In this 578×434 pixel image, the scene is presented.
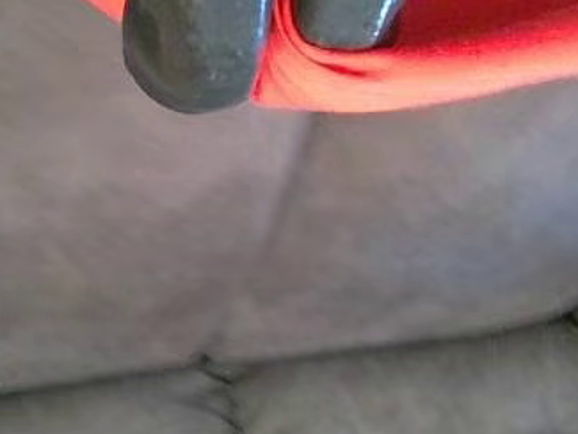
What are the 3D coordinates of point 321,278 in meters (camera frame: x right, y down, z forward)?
(0.029, 0.055, 0.656)

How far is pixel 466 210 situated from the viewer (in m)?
0.611

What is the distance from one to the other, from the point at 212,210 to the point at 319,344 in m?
0.301

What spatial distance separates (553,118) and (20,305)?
1.418 ft

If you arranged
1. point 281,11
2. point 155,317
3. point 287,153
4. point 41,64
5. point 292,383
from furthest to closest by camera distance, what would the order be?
1. point 292,383
2. point 155,317
3. point 287,153
4. point 41,64
5. point 281,11

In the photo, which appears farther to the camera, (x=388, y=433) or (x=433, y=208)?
(x=388, y=433)

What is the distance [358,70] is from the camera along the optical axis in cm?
8.0

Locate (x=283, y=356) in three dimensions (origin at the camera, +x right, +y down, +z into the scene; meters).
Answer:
(-0.006, 0.151, 0.792)

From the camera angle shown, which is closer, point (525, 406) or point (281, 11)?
point (281, 11)

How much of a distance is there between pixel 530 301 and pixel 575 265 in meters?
0.076

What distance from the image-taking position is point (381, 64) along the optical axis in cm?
7.9

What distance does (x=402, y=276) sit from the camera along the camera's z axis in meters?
0.682

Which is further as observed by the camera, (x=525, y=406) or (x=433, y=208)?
(x=525, y=406)

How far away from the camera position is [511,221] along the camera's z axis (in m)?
0.643

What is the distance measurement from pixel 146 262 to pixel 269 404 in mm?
295

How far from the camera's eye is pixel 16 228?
0.467 metres

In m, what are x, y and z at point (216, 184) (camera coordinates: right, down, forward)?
(-0.052, -0.024, 0.505)

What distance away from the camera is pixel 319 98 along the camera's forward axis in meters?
0.087

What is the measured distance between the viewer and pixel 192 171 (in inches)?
19.09

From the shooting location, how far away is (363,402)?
2.616 feet

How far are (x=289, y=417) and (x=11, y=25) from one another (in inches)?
21.29

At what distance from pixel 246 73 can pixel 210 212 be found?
45.5 centimetres

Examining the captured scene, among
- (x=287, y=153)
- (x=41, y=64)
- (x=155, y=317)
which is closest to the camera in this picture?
(x=41, y=64)
